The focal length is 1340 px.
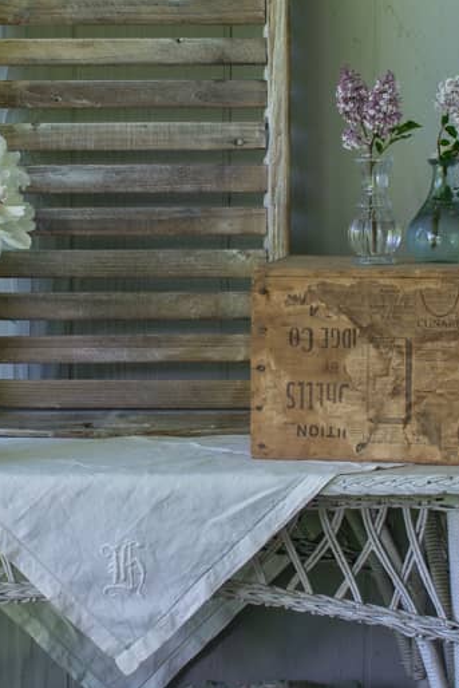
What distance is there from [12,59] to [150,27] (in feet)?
0.67

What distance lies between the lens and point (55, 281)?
1.93m

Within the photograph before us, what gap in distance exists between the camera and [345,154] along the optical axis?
6.38 feet

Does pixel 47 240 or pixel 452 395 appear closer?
pixel 452 395

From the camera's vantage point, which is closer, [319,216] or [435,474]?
[435,474]

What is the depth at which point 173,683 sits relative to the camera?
1.98m

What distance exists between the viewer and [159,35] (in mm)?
1888

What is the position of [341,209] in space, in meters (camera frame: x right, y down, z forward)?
(0.16, -0.19, 1.95)

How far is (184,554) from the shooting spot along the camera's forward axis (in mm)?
1562

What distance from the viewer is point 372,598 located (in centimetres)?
200

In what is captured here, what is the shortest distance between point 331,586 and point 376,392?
513 millimetres

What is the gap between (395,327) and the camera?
159 centimetres

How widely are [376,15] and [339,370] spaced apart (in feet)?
1.99

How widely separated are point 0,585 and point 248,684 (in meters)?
0.45

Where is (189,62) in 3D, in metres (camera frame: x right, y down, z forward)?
(-0.06, -0.39, 1.84)

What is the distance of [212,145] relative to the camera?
1.86 meters

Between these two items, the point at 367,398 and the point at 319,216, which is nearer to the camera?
the point at 367,398

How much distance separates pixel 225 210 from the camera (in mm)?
1864

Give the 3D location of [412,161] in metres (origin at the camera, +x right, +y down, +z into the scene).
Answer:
(0.26, -0.26, 1.94)

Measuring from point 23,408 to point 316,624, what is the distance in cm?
54

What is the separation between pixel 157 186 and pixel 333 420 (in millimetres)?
456
